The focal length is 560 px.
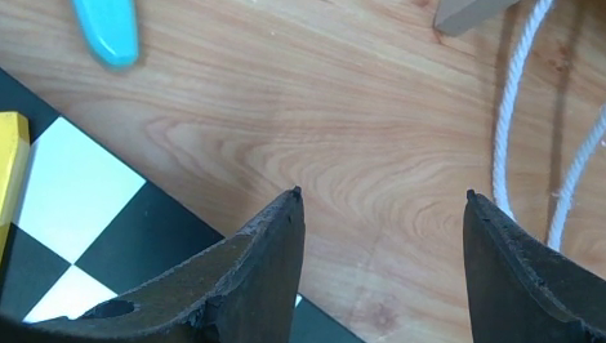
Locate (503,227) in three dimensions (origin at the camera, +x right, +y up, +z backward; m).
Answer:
(0.041, -0.012, -0.111)

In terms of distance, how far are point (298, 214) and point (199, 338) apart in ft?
0.227

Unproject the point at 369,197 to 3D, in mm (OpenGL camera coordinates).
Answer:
(32, -12, -264)

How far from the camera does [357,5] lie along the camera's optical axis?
0.268m

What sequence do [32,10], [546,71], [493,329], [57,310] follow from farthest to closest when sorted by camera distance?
[546,71] > [32,10] > [57,310] > [493,329]

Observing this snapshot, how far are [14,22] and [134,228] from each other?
0.102m

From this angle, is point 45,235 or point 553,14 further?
point 553,14

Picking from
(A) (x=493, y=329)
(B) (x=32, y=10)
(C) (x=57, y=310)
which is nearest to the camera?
(A) (x=493, y=329)

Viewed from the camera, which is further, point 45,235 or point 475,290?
point 45,235

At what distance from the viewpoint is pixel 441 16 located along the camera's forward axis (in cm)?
26.6

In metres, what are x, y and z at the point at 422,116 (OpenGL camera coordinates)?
(0.060, 0.027, -0.272)

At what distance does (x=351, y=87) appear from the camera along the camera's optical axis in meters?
0.265

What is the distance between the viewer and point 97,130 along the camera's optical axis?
0.240 m

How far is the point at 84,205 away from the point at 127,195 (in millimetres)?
13

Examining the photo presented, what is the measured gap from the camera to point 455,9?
0.250m

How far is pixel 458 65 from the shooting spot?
27.8 centimetres

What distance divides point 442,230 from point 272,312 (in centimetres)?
18.0

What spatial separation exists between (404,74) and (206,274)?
20.0 centimetres

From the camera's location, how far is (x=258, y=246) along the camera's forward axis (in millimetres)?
105

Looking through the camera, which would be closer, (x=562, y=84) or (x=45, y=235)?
(x=45, y=235)

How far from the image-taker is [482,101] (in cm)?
28.0

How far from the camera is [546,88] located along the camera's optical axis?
0.290m

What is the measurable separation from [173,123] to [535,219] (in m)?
0.187
